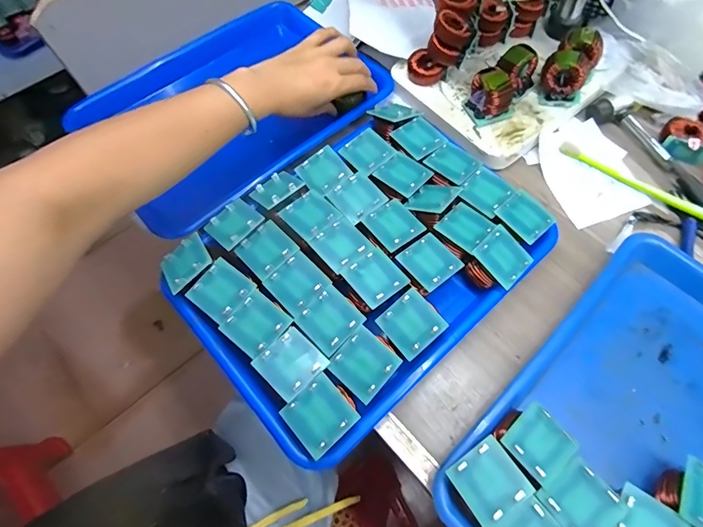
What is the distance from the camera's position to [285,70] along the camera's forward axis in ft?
1.382

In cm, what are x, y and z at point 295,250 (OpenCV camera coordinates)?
(-5.0, -1.2, 38.3)

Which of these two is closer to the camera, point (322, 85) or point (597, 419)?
point (597, 419)

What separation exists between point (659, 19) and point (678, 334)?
1.249 feet

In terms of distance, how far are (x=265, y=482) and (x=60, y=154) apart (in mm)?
405

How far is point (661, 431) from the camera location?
0.322 meters

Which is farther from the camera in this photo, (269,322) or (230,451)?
(230,451)

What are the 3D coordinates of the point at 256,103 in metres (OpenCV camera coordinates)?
(-0.090, -0.156, 0.408)

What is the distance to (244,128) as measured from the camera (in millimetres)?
411

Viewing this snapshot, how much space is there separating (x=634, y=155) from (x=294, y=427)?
19.96 inches

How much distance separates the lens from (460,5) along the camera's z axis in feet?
1.551

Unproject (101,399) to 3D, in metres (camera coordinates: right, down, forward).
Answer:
(-0.652, 0.359, 1.157)

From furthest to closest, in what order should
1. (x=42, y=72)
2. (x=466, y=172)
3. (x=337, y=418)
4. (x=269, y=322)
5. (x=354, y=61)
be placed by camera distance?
(x=42, y=72) > (x=354, y=61) > (x=466, y=172) > (x=269, y=322) > (x=337, y=418)

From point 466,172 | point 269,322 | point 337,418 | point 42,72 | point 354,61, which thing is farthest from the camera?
point 42,72

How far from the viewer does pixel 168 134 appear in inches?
13.64

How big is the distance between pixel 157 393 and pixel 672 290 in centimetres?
121.5

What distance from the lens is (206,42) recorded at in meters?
0.575

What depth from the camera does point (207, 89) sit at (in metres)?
0.377

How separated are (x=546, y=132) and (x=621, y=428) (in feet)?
1.115

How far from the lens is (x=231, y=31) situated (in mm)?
582

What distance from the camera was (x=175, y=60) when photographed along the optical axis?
1.839 ft

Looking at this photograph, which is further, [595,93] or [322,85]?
[595,93]
